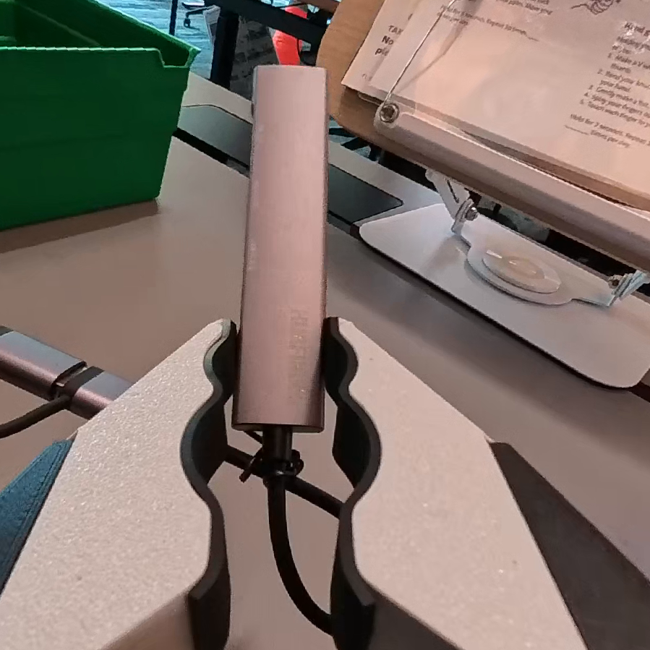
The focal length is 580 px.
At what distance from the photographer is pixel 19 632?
2.35 inches

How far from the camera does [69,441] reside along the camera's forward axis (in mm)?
89

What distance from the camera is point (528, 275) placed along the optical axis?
462mm

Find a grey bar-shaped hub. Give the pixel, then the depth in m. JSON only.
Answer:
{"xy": [282, 238], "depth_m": 0.148}

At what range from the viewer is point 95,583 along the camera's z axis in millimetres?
66

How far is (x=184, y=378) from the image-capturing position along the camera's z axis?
10.6 centimetres

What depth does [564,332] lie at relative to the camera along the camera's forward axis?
1.370 feet

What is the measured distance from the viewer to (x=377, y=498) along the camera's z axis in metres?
0.081

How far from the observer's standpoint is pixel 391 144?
1.231 feet

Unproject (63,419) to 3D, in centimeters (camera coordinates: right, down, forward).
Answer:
(-11.1, 4.1, 23.5)

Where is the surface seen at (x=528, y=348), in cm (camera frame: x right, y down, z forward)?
(13.2, 1.9, 39.4)
